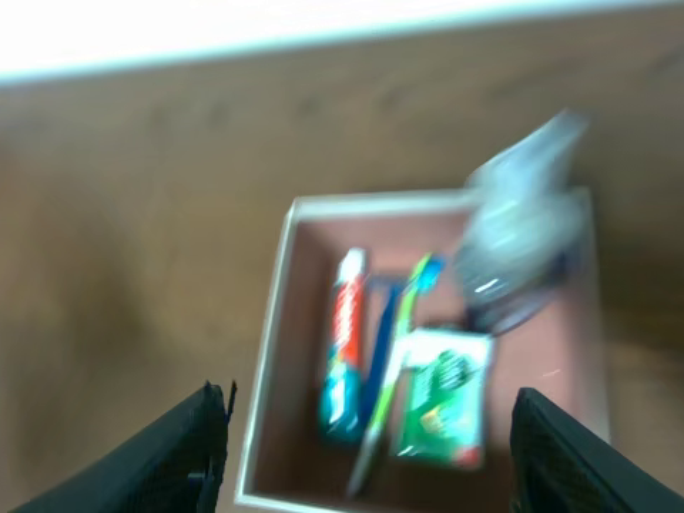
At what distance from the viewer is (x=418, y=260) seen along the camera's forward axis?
0.37 m

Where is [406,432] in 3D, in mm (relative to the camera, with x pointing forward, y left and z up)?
(307, -44, -118)

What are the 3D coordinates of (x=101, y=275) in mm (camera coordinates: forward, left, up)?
(487, 245, -20)

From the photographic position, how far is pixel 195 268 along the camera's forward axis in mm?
453

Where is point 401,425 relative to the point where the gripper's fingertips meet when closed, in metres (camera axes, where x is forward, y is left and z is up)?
(0.215, -0.035, -0.079)

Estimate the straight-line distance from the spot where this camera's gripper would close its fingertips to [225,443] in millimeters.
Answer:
30

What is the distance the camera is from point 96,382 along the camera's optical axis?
1.435 feet

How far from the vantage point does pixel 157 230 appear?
0.49 m

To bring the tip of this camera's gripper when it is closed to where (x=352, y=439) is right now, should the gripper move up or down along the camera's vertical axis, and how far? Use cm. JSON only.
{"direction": "down", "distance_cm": 9.9}

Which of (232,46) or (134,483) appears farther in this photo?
(232,46)

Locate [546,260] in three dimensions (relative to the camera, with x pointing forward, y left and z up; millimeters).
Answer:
(251, -114, -2)

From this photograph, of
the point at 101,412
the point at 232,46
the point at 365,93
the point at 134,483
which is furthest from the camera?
the point at 232,46

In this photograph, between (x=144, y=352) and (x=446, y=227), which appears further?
(x=144, y=352)

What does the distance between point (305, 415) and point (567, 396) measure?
0.618ft

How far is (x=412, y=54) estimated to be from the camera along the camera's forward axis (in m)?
0.47

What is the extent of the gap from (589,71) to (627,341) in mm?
244

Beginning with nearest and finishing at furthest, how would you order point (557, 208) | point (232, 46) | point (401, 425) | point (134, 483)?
point (134, 483), point (557, 208), point (401, 425), point (232, 46)

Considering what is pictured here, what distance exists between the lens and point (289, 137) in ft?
1.58

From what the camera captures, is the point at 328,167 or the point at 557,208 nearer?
the point at 557,208

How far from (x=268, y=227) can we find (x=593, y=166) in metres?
0.29

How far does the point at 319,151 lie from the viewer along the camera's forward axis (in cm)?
46.1

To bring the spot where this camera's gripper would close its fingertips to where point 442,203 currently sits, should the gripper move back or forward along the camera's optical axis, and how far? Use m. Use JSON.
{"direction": "forward", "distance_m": 0.209}

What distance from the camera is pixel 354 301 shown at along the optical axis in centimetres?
36.6

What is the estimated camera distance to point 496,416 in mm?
317

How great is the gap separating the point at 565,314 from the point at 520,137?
0.16m

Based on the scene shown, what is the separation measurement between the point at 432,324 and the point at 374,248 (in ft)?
0.25

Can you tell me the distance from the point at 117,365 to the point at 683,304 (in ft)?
1.54
